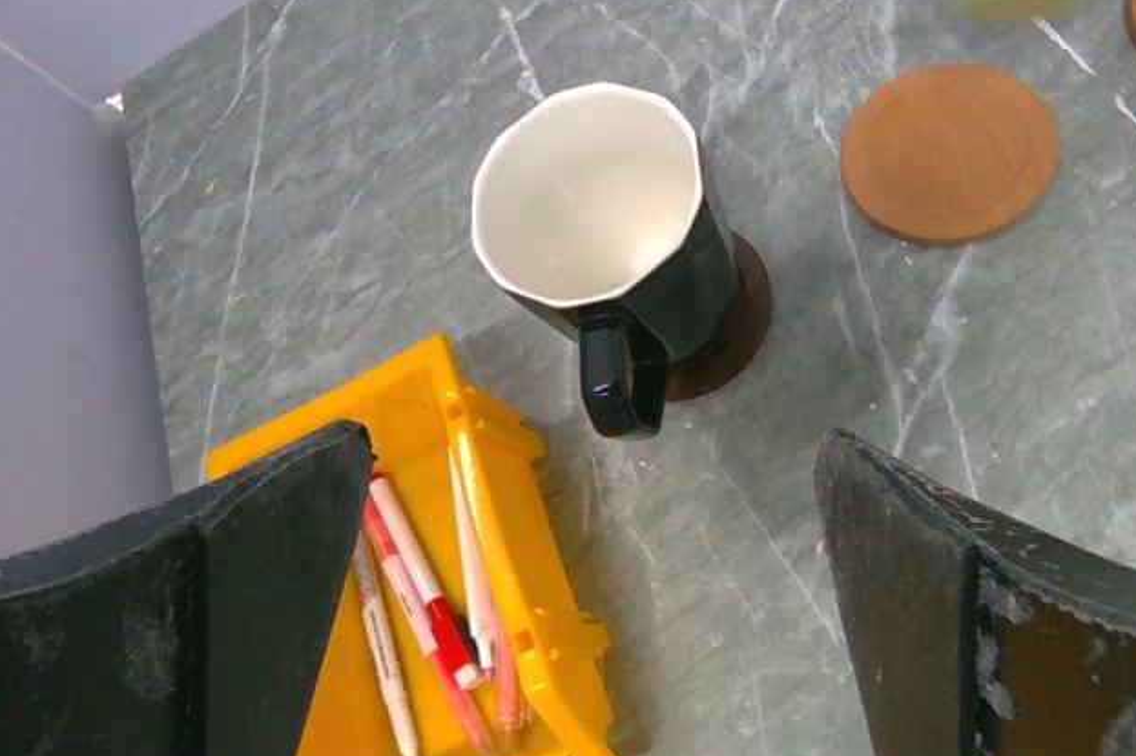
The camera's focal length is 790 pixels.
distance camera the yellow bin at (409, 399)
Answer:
33.4 centimeters
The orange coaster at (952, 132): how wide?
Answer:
8.9 centimeters
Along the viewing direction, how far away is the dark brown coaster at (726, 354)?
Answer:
34.9 centimeters
